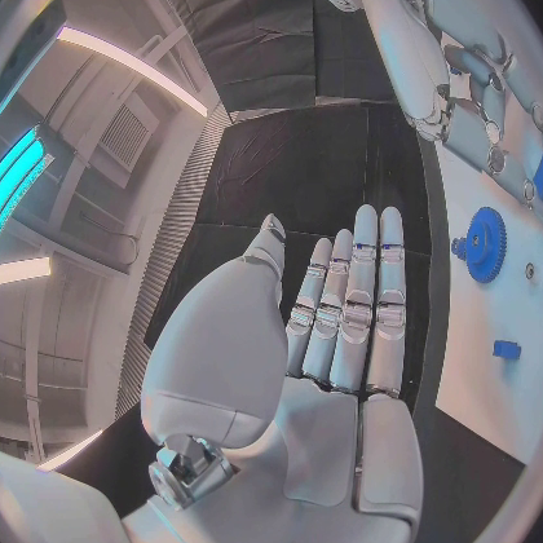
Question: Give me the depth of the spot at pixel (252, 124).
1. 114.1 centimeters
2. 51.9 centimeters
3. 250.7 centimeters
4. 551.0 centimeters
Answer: 1

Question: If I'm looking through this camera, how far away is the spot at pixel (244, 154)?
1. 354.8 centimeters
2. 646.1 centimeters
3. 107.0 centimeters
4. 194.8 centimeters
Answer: 3

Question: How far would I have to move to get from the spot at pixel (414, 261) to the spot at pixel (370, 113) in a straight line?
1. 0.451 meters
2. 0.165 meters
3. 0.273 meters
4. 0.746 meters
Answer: 4

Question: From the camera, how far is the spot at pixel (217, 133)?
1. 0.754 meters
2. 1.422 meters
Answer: 2

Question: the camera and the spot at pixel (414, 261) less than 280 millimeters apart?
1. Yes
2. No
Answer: 2

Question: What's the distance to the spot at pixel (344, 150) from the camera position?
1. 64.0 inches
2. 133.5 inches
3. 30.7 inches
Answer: 3

